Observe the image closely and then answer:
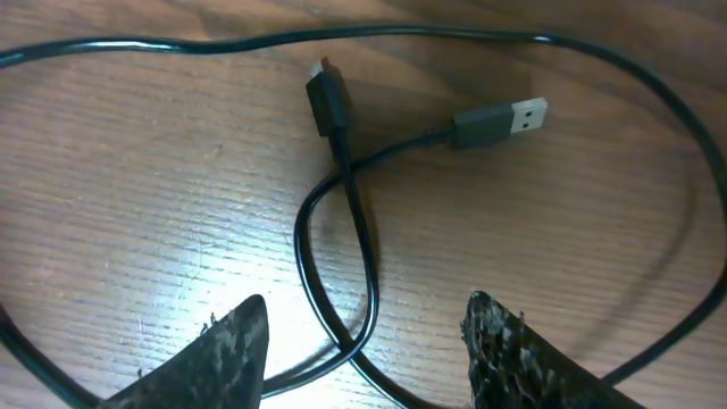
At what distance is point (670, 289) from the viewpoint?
156 millimetres

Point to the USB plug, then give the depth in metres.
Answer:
[501,119], 0.141 metres

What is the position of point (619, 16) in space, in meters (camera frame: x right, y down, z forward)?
(0.104, -0.075, 0.147)

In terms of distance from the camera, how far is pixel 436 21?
145 millimetres

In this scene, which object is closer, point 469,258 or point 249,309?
point 249,309

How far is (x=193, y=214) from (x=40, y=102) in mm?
73

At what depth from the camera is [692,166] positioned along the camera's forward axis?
0.15m

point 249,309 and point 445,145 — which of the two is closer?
point 249,309

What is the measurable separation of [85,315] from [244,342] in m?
0.12

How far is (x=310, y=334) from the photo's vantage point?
0.15 meters

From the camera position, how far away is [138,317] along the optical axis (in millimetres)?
150

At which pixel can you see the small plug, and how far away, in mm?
[327,97], 134 mm

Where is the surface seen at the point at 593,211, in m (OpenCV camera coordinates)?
(0.097, 0.004, 0.152)

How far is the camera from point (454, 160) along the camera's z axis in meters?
0.15

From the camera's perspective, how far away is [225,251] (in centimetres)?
14.9

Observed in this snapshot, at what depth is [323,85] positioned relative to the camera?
5.29 inches

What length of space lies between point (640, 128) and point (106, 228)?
0.725ft

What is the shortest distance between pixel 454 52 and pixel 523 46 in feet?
0.09

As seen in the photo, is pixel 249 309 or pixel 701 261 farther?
pixel 701 261
